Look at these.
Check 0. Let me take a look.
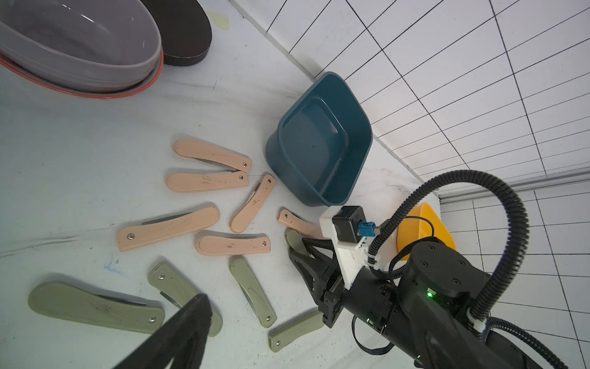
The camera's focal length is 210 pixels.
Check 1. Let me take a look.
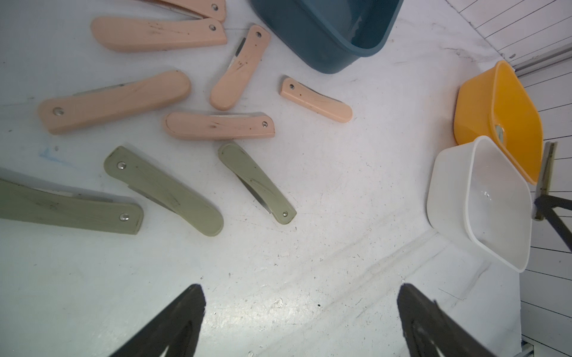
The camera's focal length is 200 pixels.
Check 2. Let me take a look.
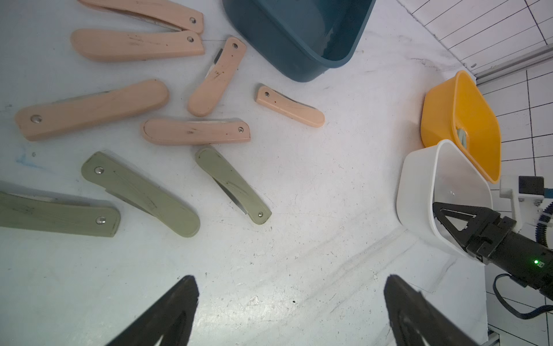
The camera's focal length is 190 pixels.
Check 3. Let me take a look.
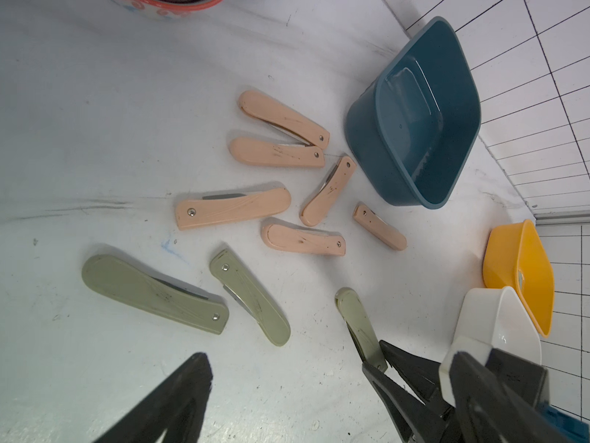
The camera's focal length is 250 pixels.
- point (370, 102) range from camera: 0.248 meters
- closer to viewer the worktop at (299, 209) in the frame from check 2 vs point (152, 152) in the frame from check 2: point (152, 152) in the frame from check 2
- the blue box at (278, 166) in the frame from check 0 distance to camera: 0.315 meters
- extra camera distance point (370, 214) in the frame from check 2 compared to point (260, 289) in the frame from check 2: 0.098 meters
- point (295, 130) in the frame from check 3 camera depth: 0.257 meters
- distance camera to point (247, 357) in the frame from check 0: 0.259 meters
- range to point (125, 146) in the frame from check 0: 0.226 meters
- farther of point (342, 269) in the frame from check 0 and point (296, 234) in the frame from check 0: point (296, 234) in the frame from check 0
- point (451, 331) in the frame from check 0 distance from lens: 0.071 meters
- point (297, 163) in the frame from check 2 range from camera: 0.256 meters
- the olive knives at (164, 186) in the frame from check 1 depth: 0.164 meters
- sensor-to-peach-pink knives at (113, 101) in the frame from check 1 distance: 0.152 meters
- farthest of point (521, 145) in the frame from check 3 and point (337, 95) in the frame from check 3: point (521, 145) in the frame from check 3
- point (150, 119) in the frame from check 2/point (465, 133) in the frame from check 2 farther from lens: point (465, 133) in the frame from check 2
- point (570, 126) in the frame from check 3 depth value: 0.430 meters
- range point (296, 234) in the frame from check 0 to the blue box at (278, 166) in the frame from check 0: 0.108 meters
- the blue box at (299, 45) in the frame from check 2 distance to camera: 0.191 meters
